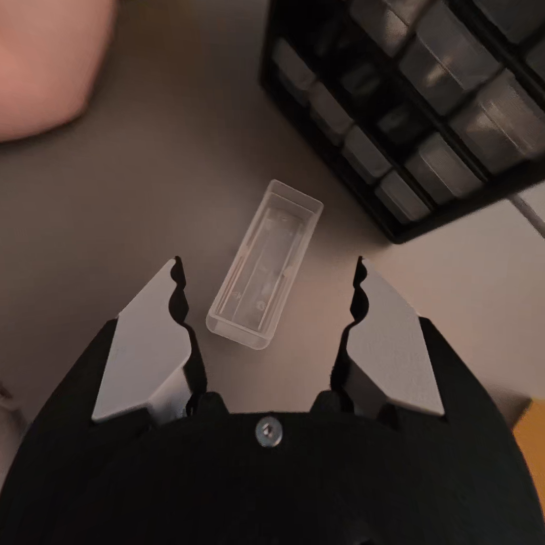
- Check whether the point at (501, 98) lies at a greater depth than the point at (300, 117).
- no
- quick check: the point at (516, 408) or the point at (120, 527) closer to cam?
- the point at (120, 527)
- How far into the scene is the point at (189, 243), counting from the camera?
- 22.9 centimetres
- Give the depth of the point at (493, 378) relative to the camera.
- 26.6 centimetres
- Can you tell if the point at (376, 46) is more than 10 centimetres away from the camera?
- yes
